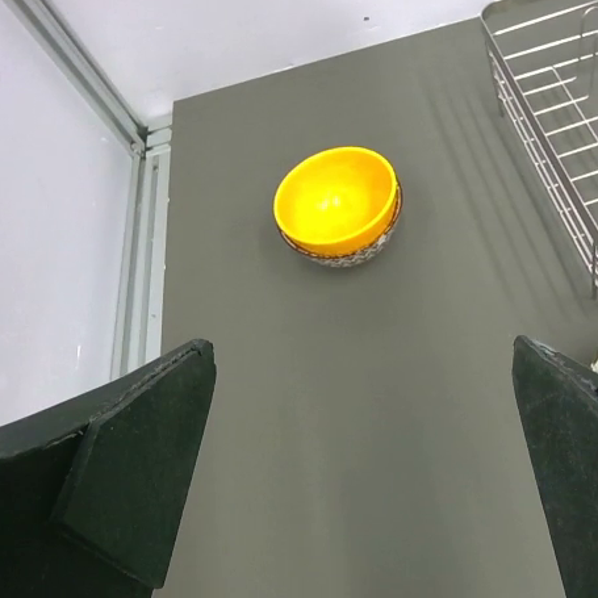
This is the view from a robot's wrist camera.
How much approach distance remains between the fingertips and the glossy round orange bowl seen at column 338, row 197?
11.8in

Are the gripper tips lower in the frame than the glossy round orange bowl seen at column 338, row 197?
yes

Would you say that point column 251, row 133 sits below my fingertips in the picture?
no

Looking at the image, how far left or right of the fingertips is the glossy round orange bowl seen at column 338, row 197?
left 0.9in

